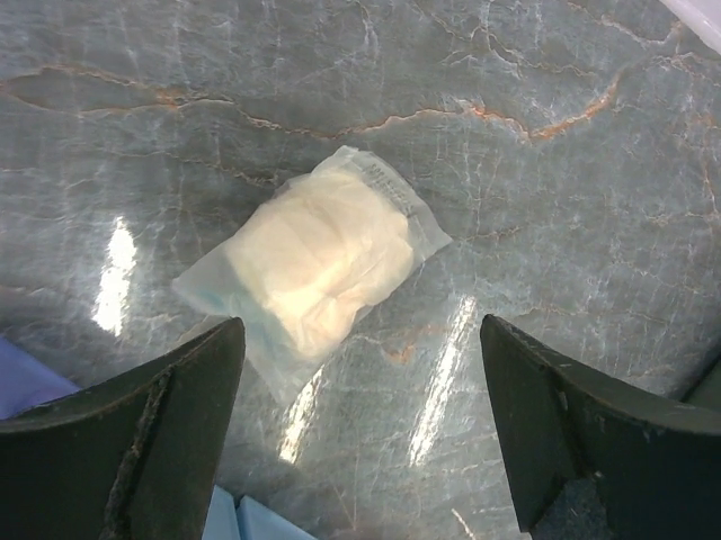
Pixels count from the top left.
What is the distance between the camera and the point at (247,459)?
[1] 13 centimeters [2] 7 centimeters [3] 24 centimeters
3

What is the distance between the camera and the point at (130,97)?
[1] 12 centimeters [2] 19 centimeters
2

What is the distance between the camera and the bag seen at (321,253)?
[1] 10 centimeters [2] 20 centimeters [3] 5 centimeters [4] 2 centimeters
2

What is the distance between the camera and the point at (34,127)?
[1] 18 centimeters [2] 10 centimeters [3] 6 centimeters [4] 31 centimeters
1

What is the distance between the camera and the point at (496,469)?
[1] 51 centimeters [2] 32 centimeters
2

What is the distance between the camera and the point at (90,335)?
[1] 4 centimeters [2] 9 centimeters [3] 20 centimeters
3

